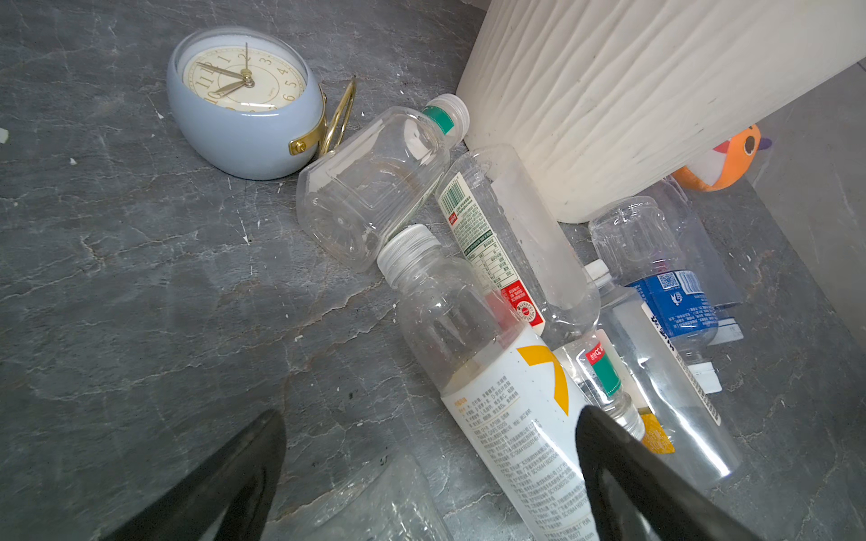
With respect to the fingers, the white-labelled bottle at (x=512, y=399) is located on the right.
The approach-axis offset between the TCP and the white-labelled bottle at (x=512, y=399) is 0.04 m.
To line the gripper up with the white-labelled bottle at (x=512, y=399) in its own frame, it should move 0.04 m right and 0.04 m down.
